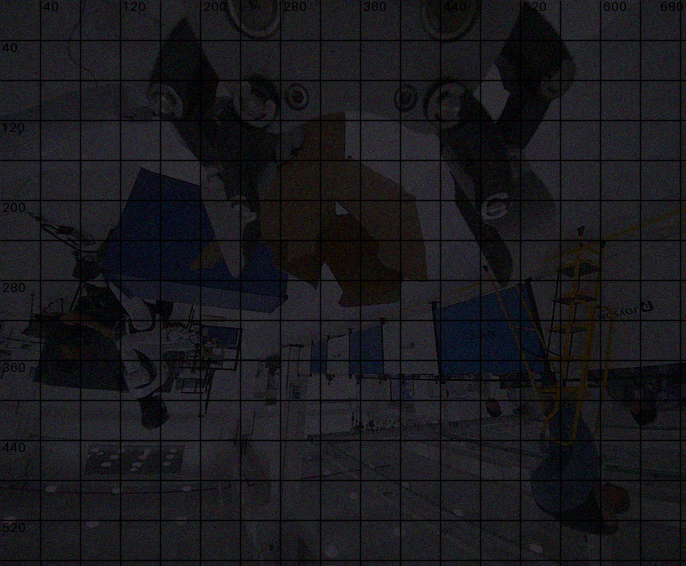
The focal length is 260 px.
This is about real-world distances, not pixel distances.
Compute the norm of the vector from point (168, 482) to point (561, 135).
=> 9.14 m.
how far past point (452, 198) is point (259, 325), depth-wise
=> 0.90 m.
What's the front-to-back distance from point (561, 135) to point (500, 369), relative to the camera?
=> 1.63 m.
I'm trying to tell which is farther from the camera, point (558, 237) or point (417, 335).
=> Point (417, 335).
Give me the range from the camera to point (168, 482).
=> 5.77 m.
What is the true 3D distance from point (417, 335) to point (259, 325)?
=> 2.57 m.
